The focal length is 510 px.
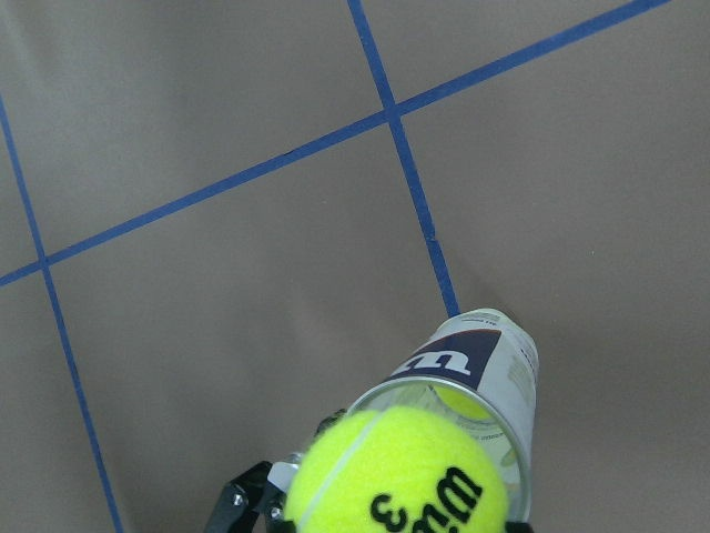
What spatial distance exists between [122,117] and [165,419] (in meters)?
0.297

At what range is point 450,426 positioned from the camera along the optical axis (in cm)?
14.1

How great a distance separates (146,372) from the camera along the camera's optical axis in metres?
0.505

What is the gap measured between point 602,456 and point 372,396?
0.792 ft

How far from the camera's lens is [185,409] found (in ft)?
1.613

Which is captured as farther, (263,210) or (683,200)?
(263,210)

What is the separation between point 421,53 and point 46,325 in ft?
1.547

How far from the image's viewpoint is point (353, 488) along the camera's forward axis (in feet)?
0.408

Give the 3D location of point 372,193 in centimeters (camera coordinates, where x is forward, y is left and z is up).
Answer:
(41.2, -1.4, 5.7)

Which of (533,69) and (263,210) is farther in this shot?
(263,210)

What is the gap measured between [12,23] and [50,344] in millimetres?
342

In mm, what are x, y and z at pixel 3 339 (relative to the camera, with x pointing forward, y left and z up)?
(573, 395, -84)

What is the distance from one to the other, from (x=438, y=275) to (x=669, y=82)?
20.2cm

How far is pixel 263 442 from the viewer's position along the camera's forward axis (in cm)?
46.4

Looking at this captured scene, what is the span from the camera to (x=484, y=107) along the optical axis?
378 mm

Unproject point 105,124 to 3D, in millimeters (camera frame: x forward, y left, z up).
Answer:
(502, 245, 137)

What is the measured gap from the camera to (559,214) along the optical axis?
0.365 metres

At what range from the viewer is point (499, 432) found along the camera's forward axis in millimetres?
211

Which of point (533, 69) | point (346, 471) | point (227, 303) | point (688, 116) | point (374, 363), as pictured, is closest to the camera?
point (346, 471)

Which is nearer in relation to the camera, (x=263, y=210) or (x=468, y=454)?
(x=468, y=454)

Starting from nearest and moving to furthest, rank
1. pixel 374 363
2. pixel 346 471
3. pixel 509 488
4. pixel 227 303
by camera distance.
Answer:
pixel 346 471 < pixel 509 488 < pixel 374 363 < pixel 227 303

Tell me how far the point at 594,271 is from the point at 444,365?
0.187 metres

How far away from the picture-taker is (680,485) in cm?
34.9
